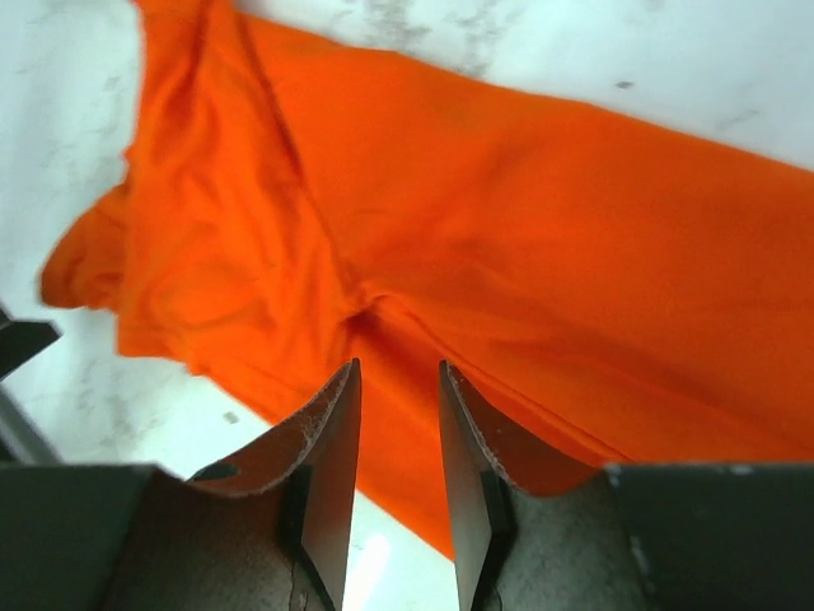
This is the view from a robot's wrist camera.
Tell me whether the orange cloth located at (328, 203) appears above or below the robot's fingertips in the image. above
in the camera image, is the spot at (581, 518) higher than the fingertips no
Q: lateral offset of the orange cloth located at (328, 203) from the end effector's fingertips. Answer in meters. 0.032 m left
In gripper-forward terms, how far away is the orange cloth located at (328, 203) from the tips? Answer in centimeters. 10.3 cm
